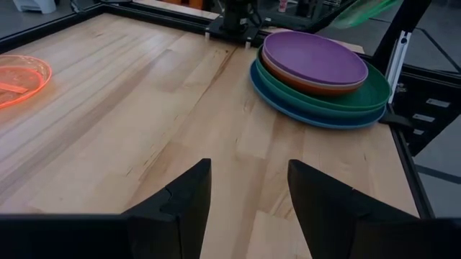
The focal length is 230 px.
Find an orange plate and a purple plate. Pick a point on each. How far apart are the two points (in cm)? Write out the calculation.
Orange plate: pixel (24, 70), depth ≈ 40.6 cm
Purple plate: pixel (307, 55), depth ≈ 43.7 cm
Offset in the image plane ≈ 50.8 cm
Depth offset = 43.7 − 40.6 = 3.1 cm
Total distance = √(offset in the image plane² + depth offset²) = √(50.8² + 3.1²) = 50.9 cm
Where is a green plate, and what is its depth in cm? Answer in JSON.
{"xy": [367, 99], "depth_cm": 41.1}
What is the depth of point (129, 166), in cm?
28.8
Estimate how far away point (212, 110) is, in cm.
38.9
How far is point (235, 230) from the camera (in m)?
0.246
